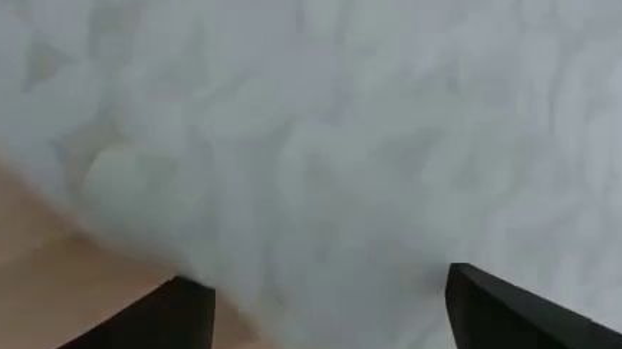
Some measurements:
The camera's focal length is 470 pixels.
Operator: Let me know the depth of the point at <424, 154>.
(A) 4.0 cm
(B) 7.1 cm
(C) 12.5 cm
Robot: (C)
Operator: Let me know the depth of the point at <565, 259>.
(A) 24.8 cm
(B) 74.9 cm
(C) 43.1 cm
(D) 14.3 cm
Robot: (D)
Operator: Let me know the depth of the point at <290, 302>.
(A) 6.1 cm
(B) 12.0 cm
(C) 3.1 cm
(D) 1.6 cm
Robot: (B)
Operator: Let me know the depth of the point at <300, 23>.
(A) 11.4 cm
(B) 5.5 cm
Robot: (A)
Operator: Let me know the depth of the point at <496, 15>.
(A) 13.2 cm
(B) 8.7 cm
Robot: (A)
